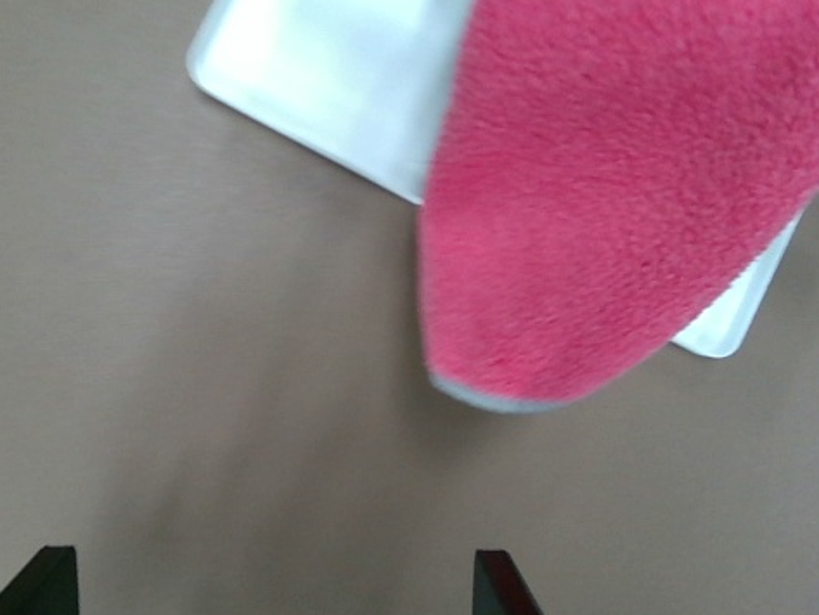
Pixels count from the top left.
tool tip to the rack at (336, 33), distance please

around 18.6 cm

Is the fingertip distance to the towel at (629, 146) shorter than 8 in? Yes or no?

yes

